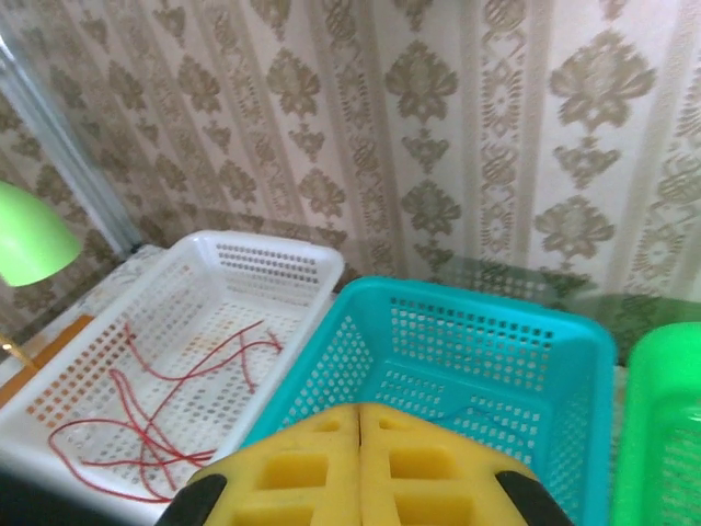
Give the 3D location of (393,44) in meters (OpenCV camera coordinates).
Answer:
(0.034, -0.188, 0.366)

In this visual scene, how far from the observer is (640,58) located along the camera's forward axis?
0.956 ft

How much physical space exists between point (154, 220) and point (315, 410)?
1.774 feet

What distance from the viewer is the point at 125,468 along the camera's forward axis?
18.39 inches

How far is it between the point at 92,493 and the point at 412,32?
22.07 inches

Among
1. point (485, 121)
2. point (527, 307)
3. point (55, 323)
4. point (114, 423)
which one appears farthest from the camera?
point (55, 323)

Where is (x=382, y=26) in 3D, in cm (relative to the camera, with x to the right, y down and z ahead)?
(2.5, -20.0, 36.1)

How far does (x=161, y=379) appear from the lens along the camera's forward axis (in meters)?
0.55

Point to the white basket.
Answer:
(274, 247)

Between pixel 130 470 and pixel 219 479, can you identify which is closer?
pixel 219 479

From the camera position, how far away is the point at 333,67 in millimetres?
407

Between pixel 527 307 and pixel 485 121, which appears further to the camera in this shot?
pixel 527 307

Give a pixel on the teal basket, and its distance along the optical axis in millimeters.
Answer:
[482, 312], 424 millimeters

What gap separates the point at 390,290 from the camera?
0.47 m

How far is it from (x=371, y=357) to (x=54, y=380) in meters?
0.35

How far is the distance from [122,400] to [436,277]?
0.42 m

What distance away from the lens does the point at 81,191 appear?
2.502ft

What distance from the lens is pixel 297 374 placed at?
397 millimetres

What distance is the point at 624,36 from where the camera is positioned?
0.29m
